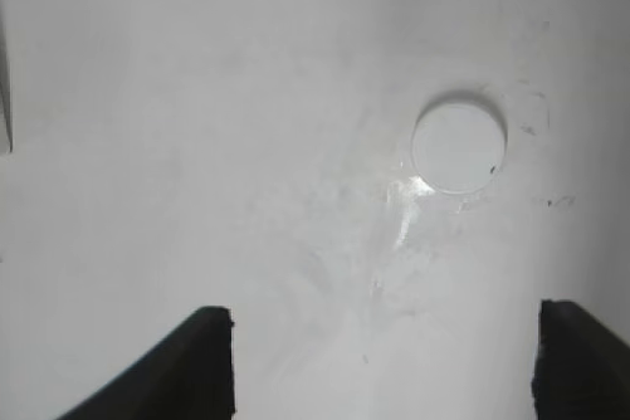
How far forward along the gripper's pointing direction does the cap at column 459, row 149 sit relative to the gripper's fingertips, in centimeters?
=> 14.1 centimeters
